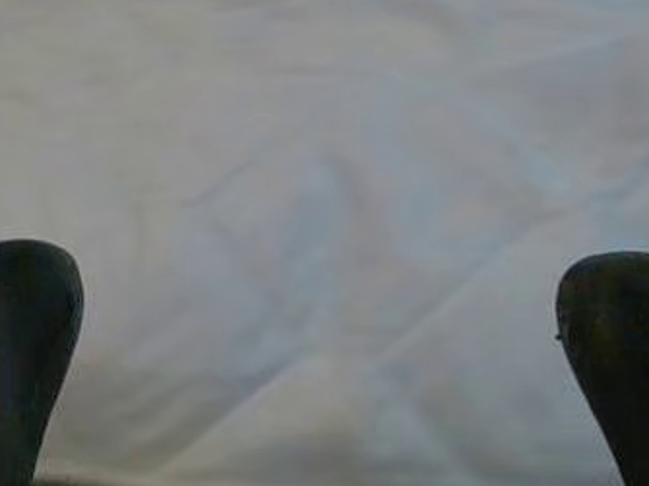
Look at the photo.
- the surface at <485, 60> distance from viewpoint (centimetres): 39.7
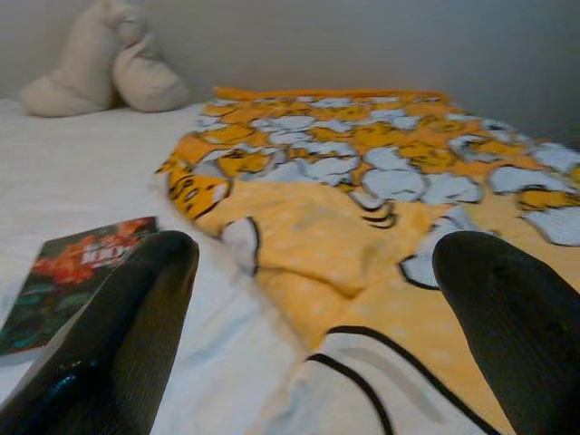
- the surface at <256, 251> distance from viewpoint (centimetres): 37.3
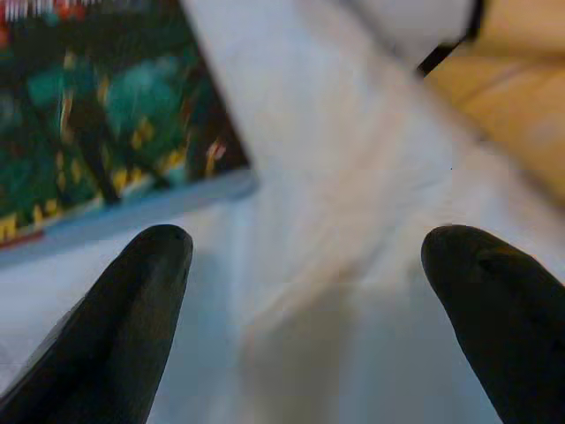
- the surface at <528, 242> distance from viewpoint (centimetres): 12.9
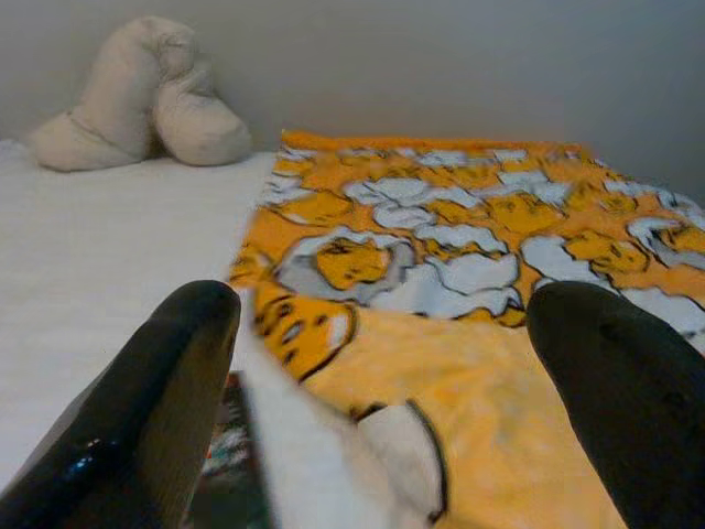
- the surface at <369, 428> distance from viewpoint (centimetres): 32.2
